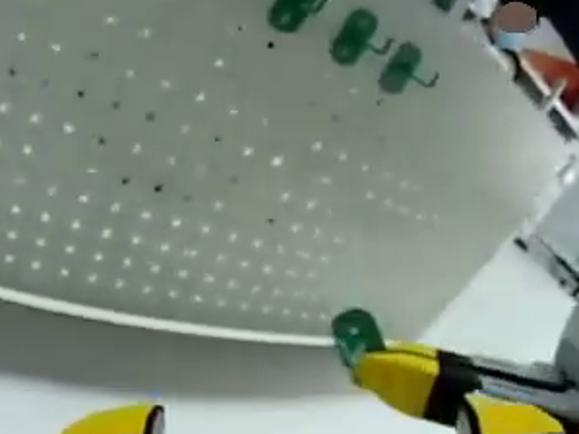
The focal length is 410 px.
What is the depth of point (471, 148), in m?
0.386
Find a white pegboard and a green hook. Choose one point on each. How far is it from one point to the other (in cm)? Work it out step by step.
White pegboard: pixel (107, 107), depth: about 24.3 cm
Green hook: pixel (357, 336), depth: about 20.3 cm
Gap in the image plane: about 20.5 cm
Depth gap = 24.3 - 20.3 = 4.0 cm
Total distance = sqrt(gap in the image plane^2 + depth gap^2) = sqrt(20.5^2 + 4.0^2) = 20.9 cm
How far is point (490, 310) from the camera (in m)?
0.911
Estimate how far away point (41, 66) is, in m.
0.209
